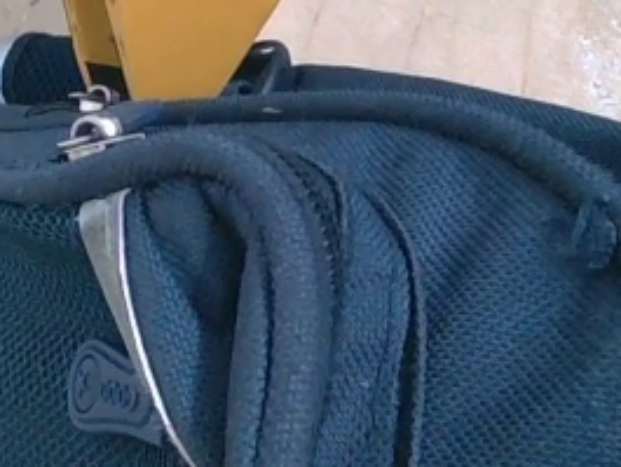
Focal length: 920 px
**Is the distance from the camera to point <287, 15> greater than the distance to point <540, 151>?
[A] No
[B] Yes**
B

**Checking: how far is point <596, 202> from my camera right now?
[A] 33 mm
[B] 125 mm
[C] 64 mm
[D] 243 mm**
B

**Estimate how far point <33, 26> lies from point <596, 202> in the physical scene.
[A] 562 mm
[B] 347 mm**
B

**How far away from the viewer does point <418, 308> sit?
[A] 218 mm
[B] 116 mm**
B

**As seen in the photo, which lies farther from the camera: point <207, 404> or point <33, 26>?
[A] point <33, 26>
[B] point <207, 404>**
A

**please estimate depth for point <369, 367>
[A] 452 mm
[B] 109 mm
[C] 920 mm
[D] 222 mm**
B

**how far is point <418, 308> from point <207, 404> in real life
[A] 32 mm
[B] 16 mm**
A

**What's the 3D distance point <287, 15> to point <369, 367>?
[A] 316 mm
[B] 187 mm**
A

